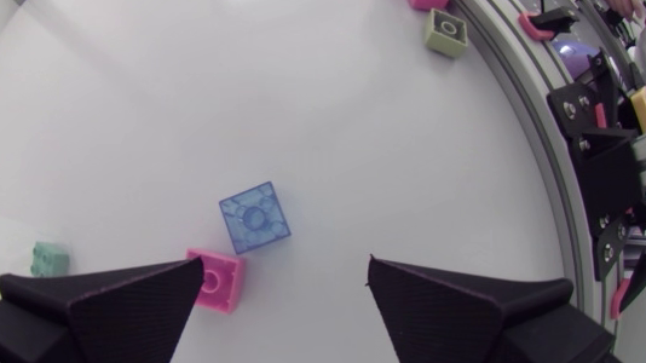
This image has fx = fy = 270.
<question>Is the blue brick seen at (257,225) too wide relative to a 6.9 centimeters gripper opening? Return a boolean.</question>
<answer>false</answer>
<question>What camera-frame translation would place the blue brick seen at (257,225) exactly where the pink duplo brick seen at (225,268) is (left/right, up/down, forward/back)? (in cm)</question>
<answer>left: 1.8 centimeters; down: 2.4 centimeters; forward: 0.0 centimeters</answer>
